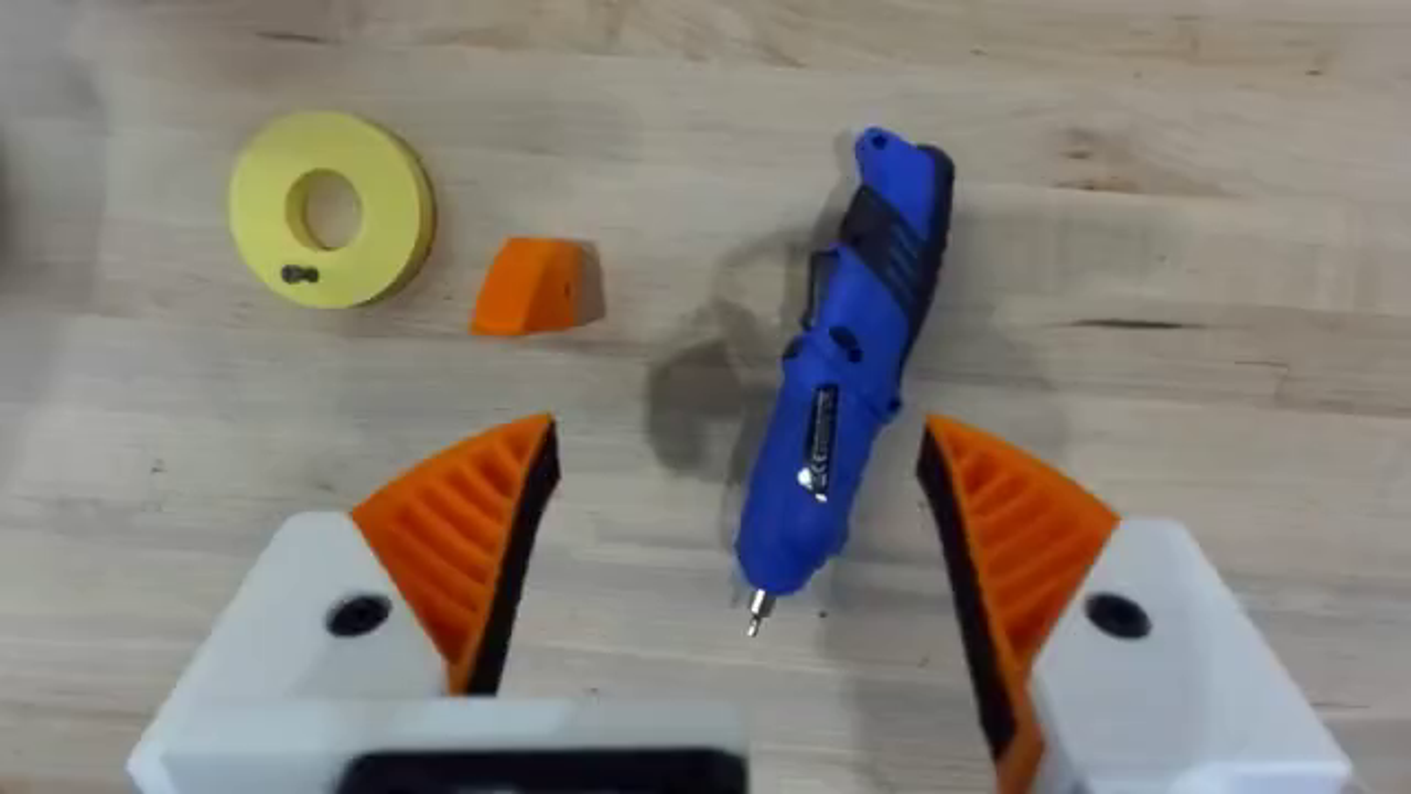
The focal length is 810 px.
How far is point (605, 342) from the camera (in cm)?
38.4
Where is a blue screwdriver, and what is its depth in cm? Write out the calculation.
Location: (858, 378)
Edges: (775, 599), (912, 143)
Span in pixels = √((912 − 775)² + (599 − 143)²) = 476 px
Actual span ≈ 20.4 cm
Depth = focal length × actual span ÷ span in pixels = 810 × 20.4 ÷ 476 = 34.7 cm
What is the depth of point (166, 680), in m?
0.42
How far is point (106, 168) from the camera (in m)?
0.39
